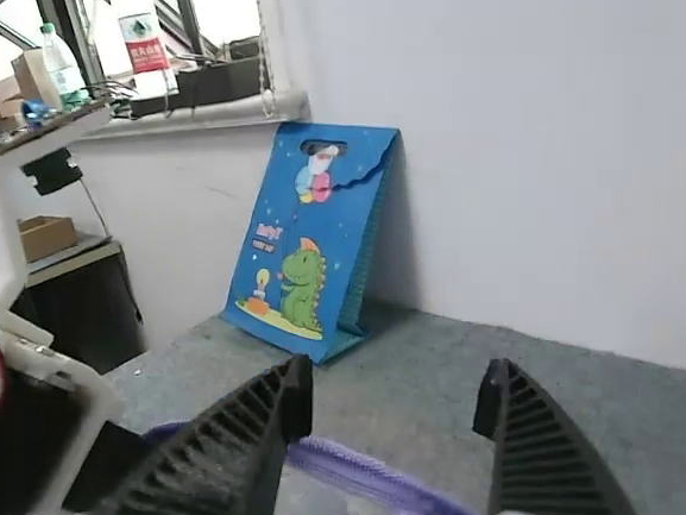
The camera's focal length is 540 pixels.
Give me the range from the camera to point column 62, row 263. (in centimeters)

104.8 cm

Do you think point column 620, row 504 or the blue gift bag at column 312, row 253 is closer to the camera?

point column 620, row 504

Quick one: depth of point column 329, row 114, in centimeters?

58.6 cm

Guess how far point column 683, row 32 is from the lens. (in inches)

14.0 in

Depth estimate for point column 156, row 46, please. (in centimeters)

70.4 cm

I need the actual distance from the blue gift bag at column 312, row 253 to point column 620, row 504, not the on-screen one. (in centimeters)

49.9 cm

